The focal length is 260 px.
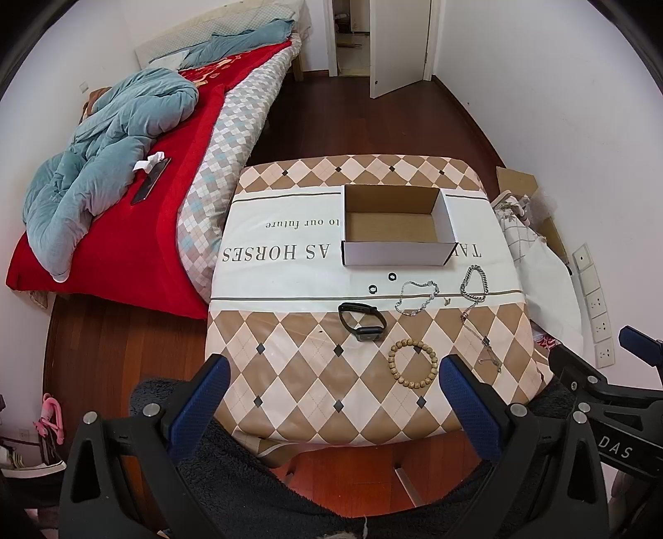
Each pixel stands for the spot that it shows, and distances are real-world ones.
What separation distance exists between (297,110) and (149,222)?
58.22 inches

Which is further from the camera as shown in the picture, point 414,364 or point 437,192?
point 437,192

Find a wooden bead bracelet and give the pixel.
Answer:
[413,363]

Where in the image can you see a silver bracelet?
(416, 292)

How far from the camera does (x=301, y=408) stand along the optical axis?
1.103 feet

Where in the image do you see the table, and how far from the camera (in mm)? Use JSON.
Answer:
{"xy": [290, 374], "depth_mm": 359}

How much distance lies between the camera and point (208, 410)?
81 mm

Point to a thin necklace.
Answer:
(485, 344)

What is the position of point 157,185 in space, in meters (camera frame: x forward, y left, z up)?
(0.490, 0.440, 0.241)

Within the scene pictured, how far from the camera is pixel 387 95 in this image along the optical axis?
5.034ft

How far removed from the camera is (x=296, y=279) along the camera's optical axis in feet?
1.39

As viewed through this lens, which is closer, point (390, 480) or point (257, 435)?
point (257, 435)

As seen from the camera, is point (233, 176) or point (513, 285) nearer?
point (513, 285)

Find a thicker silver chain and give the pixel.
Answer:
(473, 283)

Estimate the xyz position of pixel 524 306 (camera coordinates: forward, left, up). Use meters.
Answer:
(0.370, -0.353, -0.046)

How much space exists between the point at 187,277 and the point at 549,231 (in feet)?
4.12

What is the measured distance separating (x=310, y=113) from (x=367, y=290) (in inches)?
61.02

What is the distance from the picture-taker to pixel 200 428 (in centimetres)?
7.3

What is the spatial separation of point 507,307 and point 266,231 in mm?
470

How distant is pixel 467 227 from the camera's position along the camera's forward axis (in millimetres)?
450

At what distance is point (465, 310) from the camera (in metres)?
0.38

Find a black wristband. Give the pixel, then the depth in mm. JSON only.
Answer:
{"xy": [362, 321], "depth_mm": 387}

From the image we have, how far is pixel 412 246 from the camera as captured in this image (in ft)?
1.21
